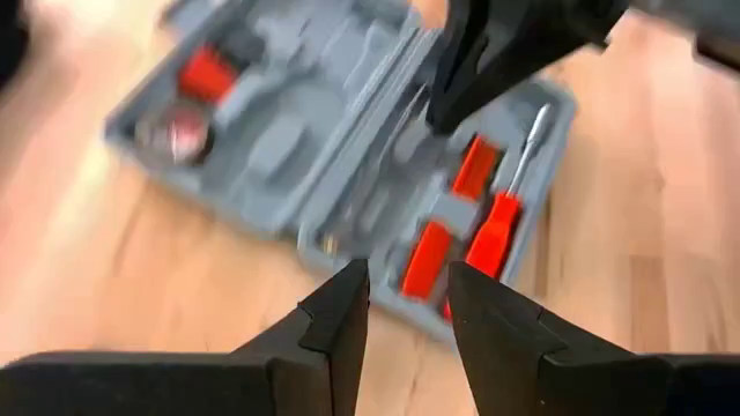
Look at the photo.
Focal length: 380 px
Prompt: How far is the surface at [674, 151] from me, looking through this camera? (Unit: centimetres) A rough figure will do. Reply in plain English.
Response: Relative to the camera, the surface at [674, 151] sits at a depth of 30 centimetres.

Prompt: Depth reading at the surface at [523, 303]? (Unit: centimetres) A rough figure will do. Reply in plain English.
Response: Relative to the camera, the surface at [523, 303] sits at a depth of 8 centimetres.

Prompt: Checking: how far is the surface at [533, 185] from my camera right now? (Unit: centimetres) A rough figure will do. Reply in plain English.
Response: The surface at [533, 185] appears at a camera distance of 25 centimetres.

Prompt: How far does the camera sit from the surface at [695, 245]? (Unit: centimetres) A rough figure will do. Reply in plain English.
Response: Along the camera's viewing axis, the surface at [695, 245] is 28 centimetres out.

